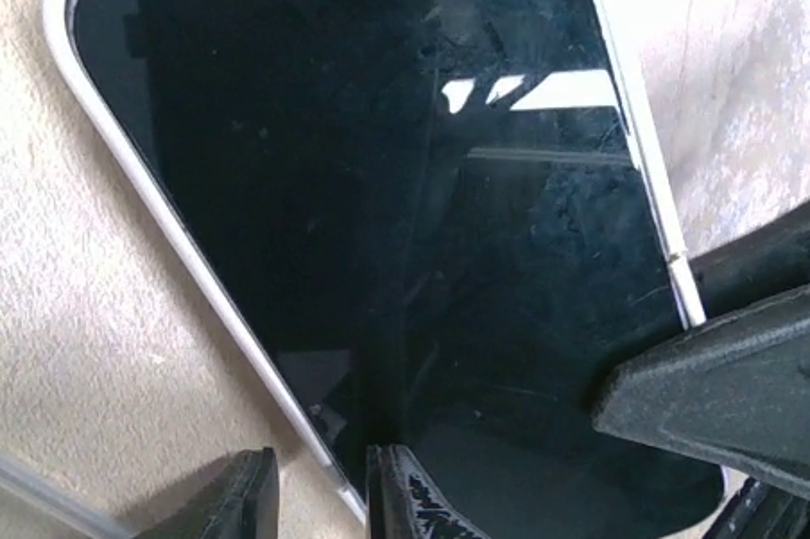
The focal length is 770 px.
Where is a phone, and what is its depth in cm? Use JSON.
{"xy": [355, 79], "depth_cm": 11.5}
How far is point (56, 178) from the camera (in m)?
0.116
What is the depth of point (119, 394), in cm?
12.9
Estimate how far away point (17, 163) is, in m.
0.112
